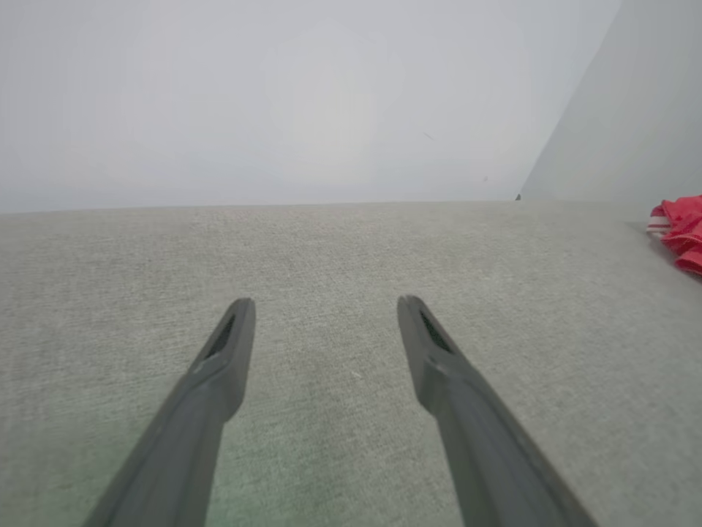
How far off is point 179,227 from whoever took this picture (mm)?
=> 238 millimeters.
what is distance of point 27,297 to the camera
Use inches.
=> Estimated at 6.5 inches.
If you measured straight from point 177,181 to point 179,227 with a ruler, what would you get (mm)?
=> Best guess: 223 millimeters.
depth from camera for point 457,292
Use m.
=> It's 0.234 meters away.
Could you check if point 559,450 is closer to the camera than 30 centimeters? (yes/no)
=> Yes.
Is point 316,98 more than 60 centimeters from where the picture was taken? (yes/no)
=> No.
